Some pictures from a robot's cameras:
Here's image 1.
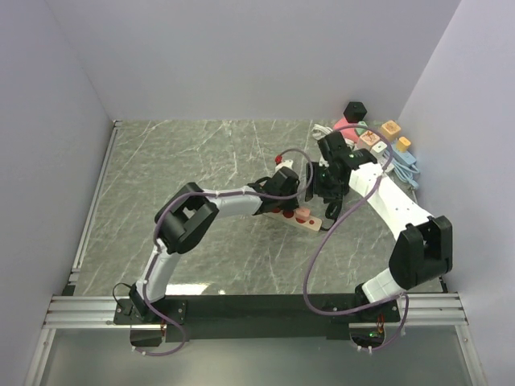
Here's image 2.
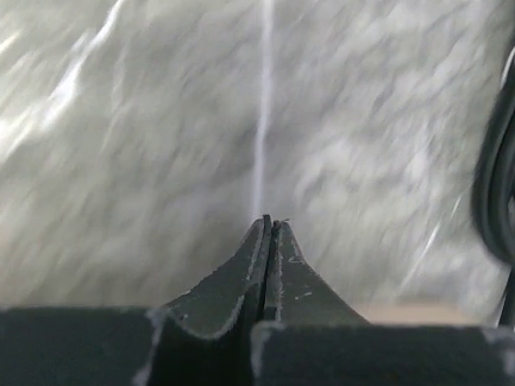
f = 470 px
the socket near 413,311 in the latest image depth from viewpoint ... 8 in
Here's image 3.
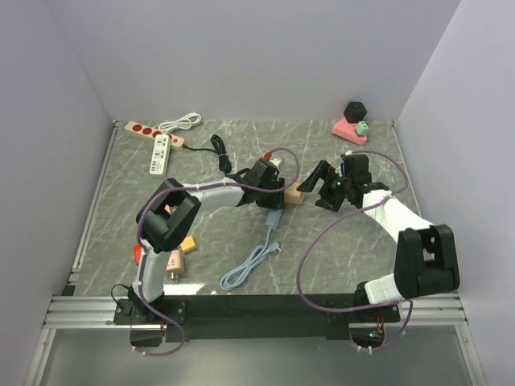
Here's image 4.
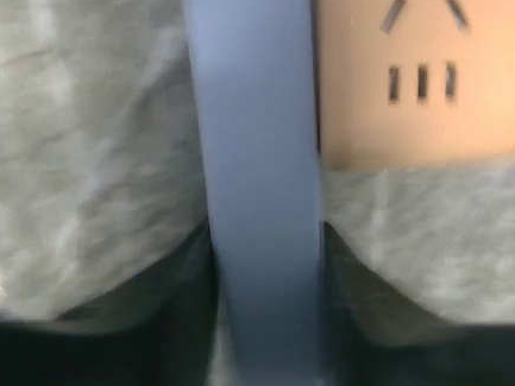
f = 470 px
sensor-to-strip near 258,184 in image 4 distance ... 4 in
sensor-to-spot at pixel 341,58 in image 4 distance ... 4 in
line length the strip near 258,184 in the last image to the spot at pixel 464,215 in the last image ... 5 in
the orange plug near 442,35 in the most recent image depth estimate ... 4 in
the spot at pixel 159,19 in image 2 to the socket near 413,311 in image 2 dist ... 6 in
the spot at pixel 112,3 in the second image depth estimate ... 5 in
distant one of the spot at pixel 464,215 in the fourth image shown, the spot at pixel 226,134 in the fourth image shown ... the spot at pixel 464,215 in the fourth image shown
